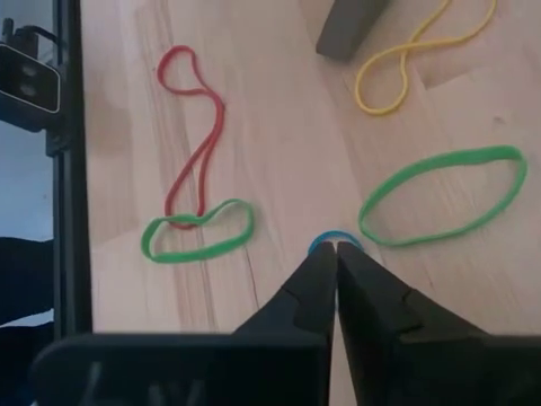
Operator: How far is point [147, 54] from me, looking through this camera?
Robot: 27.7 centimeters.
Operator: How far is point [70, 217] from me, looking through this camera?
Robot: 26.4 centimeters.
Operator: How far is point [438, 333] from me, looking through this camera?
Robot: 5.8 centimeters.
